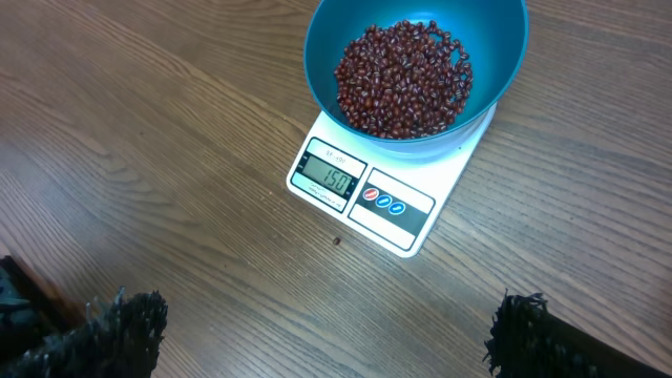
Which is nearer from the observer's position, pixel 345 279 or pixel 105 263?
pixel 345 279

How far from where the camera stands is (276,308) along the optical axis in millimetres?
358

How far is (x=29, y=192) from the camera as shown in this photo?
500 mm

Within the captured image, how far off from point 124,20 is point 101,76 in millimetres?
92

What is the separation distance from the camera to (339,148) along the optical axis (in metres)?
0.347

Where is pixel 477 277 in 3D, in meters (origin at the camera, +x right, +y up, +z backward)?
(0.131, -0.082, -0.308)

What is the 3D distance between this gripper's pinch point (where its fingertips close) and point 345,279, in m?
0.254

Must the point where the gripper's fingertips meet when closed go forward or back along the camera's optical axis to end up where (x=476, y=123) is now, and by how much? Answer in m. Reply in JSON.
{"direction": "forward", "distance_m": 0.179}

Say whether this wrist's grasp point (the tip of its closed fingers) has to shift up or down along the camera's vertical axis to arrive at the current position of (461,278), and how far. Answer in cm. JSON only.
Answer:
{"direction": "down", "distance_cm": 4.9}

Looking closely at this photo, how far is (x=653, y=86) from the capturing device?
0.296m

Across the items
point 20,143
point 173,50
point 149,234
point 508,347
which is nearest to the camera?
point 508,347

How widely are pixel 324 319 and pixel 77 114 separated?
471mm

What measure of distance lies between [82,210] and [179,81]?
22.2cm

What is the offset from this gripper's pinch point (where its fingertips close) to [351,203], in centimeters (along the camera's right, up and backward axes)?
(1.8, 2.0, -24.3)

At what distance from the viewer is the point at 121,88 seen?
484 millimetres

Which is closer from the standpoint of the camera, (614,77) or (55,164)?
(614,77)

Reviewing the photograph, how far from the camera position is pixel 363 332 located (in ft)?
1.077

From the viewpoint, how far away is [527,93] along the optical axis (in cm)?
32.5

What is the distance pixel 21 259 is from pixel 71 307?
0.406 ft

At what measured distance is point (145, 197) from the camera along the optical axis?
43.5cm

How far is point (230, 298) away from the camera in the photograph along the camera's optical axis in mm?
375

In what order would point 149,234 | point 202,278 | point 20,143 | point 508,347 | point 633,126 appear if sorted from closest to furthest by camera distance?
1. point 508,347
2. point 633,126
3. point 202,278
4. point 149,234
5. point 20,143

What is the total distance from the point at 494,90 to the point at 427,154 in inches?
2.96

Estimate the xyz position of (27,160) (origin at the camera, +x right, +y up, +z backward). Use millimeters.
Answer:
(-466, 42, -515)

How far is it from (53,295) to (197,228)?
239 mm

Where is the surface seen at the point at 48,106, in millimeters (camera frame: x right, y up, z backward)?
(-441, 126, -523)
